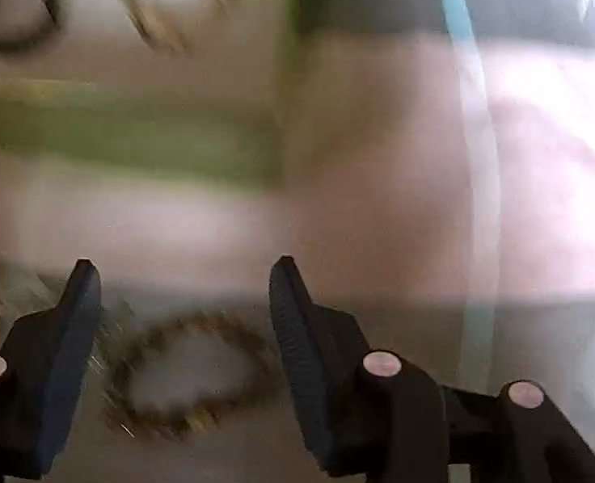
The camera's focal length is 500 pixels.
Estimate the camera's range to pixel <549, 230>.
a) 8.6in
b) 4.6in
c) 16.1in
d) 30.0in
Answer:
a
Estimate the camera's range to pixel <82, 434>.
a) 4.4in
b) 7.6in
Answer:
b
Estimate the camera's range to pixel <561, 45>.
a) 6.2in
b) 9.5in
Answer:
b
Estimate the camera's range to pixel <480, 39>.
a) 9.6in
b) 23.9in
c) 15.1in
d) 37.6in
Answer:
a
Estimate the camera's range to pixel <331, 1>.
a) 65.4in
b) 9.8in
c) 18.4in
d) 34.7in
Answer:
b
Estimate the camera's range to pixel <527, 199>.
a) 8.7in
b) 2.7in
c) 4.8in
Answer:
a
